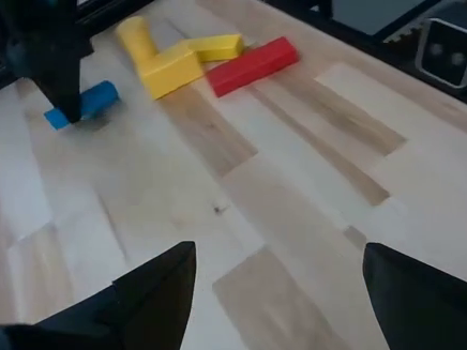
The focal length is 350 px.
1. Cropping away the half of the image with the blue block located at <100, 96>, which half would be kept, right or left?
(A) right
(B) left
A
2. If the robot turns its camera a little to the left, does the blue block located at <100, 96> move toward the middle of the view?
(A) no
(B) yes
B
